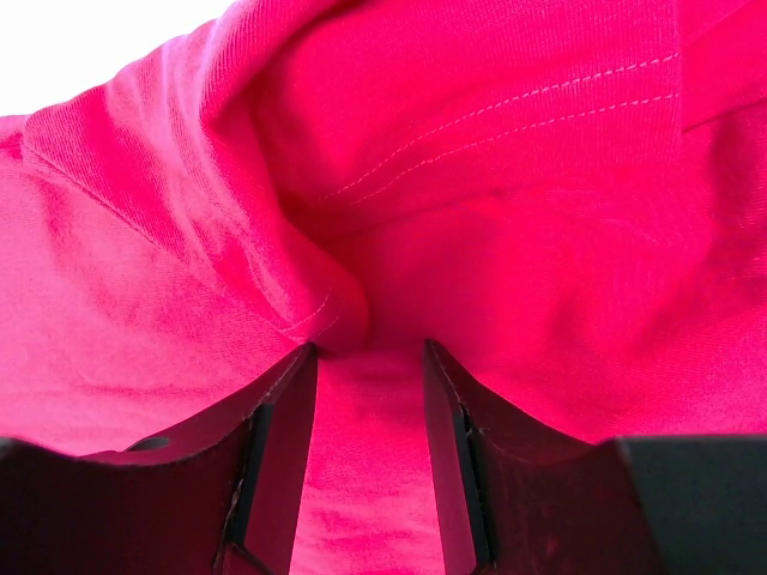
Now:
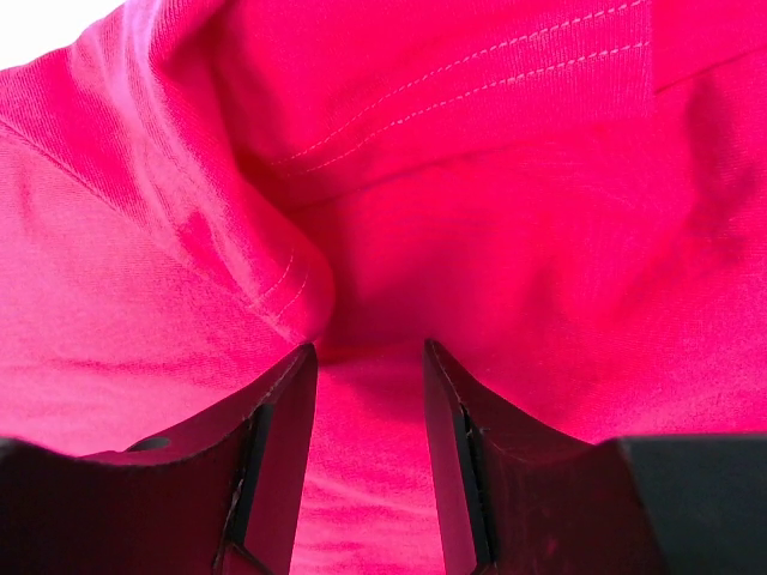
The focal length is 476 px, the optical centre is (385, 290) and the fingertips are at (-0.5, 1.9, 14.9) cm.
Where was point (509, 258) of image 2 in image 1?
[535, 290]
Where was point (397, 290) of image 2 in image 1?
[421, 320]
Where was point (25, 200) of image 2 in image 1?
[57, 233]
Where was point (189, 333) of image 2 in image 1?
[217, 360]
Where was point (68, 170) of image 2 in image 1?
[108, 206]
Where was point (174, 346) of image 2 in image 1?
[203, 373]
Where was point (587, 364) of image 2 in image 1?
[610, 395]
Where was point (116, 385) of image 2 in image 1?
[148, 409]
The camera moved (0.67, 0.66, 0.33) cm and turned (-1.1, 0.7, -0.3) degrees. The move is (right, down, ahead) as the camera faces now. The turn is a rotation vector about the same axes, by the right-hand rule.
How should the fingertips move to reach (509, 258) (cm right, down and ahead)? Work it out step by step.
Match in image 1: (535, 290)
Lens distortion: small
Corrected for the turn = (535, 290) rotated by (1.1, -0.7, 0.3) degrees = (529, 282)
Parallax in y = 282 − 258 = 24 px
Pixels from centre = 282 − 290 = -8 px
Depth = (focal length × move down − pixels from centre × move ahead) / parallax = (476 × 0.66 − (-8) × 0.33) / 24 = (314.16 − (-2.64)) / 24 = 316.8 / 24 = 13.2 cm
Right of the camera = (x − centre x) × depth / focal length = (509 − 385) × 13.2 / 476 = 3.4 cm
Down from the camera = (y − centre y) × depth / focal length = (258 − 290) × 13.2 / 476 = -0.9 cm
Offset = (right, down, depth) − fingertips = (3.4, -0.9, 13.2) − (-0.5, 1.9, 14.9) = (3.9, -2.8, -1.7) cm
Is that point where the fingertips would close? no
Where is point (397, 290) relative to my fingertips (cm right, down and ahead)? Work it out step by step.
Match in image 1: (421, 320)
Lens distortion: small
Corrected for the turn = (421, 320) rotated by (1.1, -0.7, 0.3) degrees = (415, 311)
Parallax in y = 311 − 290 = 21 px
Pixels from centre = 311 − 290 = 21 px
Depth = (focal length × move down − pixels from centre × move ahead) / parallax = (476 × 0.66 − 21 × 0.33) / 21 = (314.16 − 6.93) / 21 = 307.23 / 21 = 14.6 cm
Right of the camera = (x − centre x) × depth / focal length = (397 − 385) × 14.6 / 476 = 0.4 cm
Down from the camera = (y − centre y) × depth / focal length = (290 − 290) × 14.6 / 476 = 0.0 cm
Offset = (right, down, depth) − fingertips = (0.4, 0.0, 14.6) − (-0.5, 1.9, 14.9) = (0.9, -1.9, -0.3) cm
Is that point where the fingertips would close? maybe
